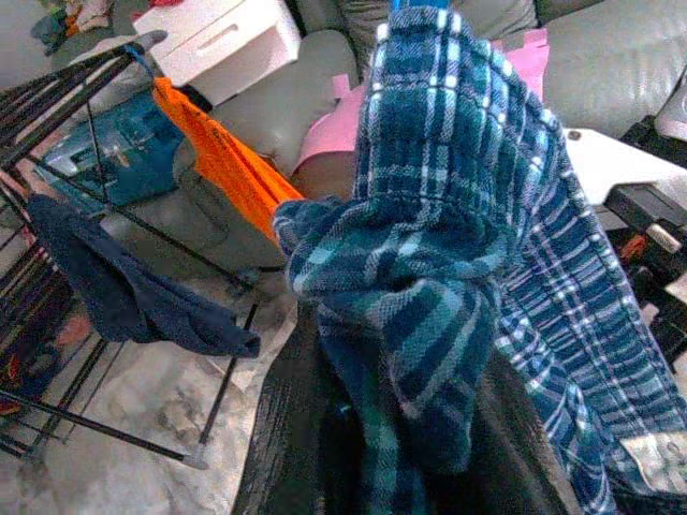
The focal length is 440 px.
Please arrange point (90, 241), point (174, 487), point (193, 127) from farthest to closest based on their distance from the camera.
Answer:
point (174, 487) > point (193, 127) > point (90, 241)

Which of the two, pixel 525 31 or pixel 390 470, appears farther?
pixel 525 31

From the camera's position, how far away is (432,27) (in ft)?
0.24

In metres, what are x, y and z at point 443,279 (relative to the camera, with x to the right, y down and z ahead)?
(0.014, 0.003, 0.062)

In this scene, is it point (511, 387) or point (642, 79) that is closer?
point (511, 387)

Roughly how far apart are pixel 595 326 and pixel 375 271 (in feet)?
0.37

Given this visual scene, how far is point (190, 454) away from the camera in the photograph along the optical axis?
1123mm

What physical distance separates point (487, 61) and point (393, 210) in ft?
0.10

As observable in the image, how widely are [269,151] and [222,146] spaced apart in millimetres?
152

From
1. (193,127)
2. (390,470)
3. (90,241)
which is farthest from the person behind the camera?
(193,127)

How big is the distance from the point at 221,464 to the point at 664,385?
110.9 cm

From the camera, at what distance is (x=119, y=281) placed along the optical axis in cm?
70.4

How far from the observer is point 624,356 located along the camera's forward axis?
14.6cm

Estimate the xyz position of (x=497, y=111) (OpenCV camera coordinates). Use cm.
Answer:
(2.6, -2.5, 7.5)

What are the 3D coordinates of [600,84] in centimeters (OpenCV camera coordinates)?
(45.1, -30.7, 76.7)

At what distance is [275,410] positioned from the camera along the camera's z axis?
64mm

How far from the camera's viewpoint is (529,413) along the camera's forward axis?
0.209ft

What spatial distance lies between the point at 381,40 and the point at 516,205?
3.8 centimetres

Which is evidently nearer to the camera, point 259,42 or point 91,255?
point 91,255

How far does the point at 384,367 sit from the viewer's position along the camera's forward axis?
62mm

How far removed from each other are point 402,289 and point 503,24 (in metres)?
1.18

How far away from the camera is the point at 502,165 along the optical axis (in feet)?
0.26

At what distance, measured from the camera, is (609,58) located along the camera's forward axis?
0.81m
